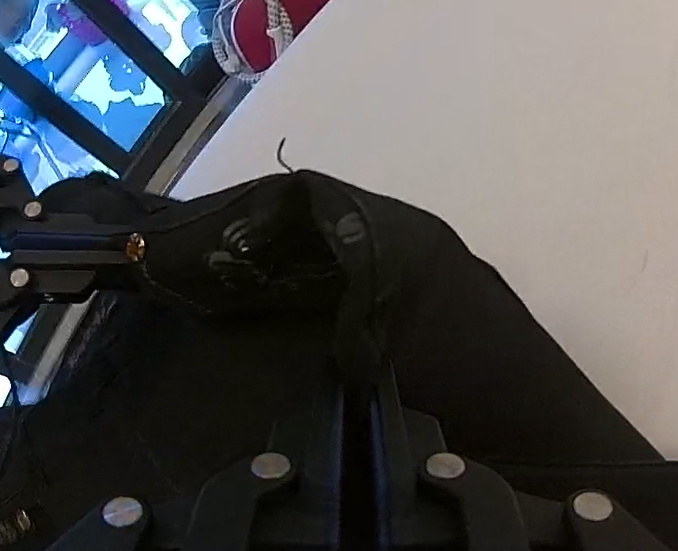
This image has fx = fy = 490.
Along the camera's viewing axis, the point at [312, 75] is 11.8in out.
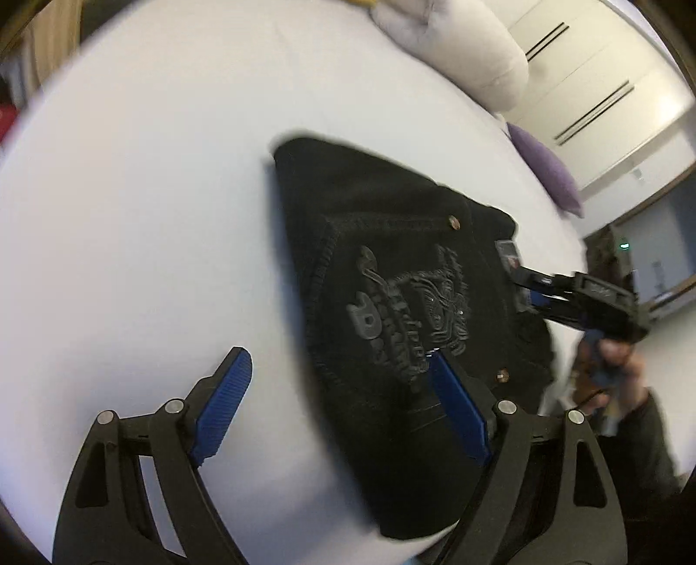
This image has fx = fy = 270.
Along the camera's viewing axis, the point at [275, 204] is 5.8in out.
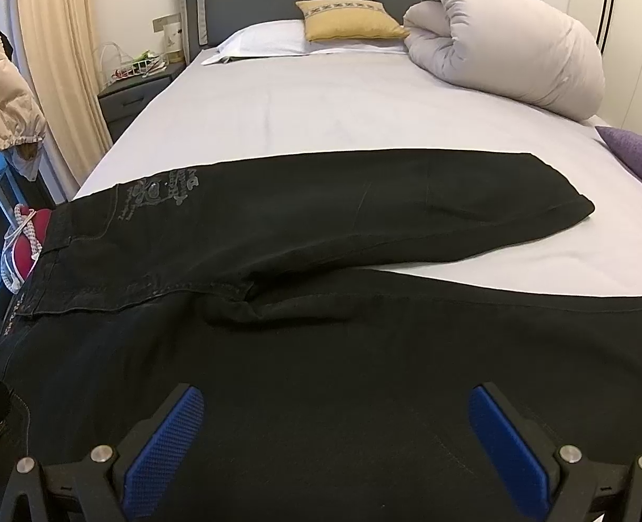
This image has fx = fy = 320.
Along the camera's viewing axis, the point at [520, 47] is 26.2in out.
